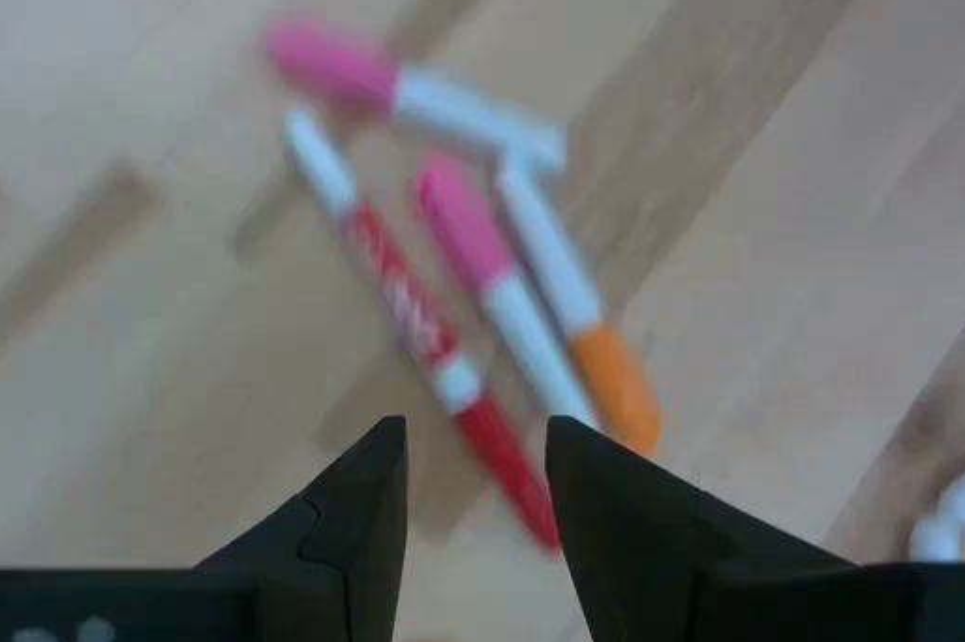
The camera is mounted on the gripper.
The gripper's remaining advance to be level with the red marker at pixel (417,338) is 2.4 inches.
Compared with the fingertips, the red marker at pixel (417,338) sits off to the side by 0.4 inches left.
